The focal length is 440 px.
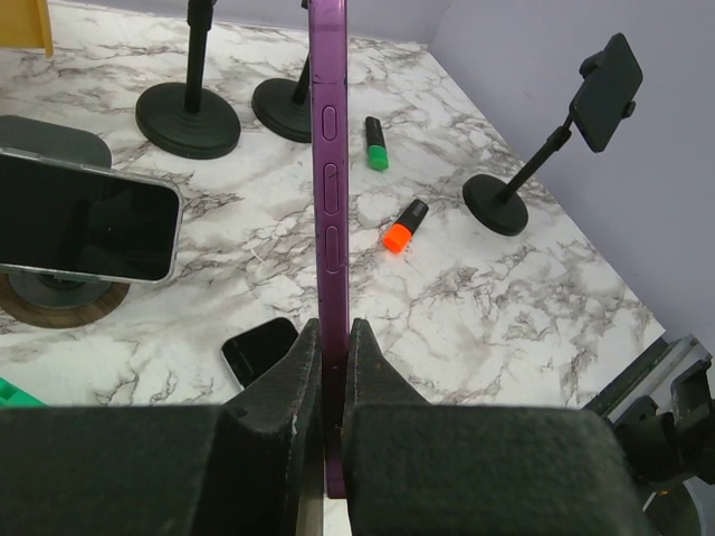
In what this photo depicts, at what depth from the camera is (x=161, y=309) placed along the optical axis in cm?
36.9

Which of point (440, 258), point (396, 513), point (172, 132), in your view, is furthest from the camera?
point (440, 258)

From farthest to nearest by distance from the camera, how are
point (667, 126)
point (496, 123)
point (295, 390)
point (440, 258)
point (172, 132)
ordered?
point (496, 123)
point (667, 126)
point (440, 258)
point (172, 132)
point (295, 390)

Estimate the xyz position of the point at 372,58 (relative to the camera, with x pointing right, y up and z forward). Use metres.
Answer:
(0.020, 0.386, 0.782)

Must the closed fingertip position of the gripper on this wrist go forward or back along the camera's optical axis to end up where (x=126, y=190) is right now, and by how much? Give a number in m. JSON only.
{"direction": "forward", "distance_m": 0.135}

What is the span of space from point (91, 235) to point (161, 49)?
0.383 m

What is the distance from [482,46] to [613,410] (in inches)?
27.21

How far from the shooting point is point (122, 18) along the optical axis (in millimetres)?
557

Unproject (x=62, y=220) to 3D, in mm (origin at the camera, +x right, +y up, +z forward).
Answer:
(-192, 34, 279)

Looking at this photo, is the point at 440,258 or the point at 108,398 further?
the point at 440,258

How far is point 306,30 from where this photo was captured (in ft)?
2.422

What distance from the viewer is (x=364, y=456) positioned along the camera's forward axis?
3.2 cm

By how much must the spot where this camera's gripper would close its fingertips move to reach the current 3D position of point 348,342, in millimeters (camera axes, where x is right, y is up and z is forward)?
(3, 1, -36)

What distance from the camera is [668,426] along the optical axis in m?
0.452

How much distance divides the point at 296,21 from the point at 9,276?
60.6 cm

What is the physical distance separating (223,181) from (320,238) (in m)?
0.408

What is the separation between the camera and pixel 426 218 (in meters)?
0.589

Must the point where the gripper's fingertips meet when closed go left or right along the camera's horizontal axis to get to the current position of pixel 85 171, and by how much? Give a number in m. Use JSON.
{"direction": "left", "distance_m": 0.167}

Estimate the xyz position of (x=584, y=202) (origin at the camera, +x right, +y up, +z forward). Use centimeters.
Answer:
(39.4, 12.5, 76.6)

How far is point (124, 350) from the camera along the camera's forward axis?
13.34 inches

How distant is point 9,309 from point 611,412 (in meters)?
0.626

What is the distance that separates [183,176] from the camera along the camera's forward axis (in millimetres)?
457

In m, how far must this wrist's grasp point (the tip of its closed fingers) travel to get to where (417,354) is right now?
0.320

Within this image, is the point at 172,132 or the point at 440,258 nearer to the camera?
the point at 172,132

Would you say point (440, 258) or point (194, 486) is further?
point (440, 258)

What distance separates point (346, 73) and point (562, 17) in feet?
2.668

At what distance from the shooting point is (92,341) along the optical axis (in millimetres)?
332
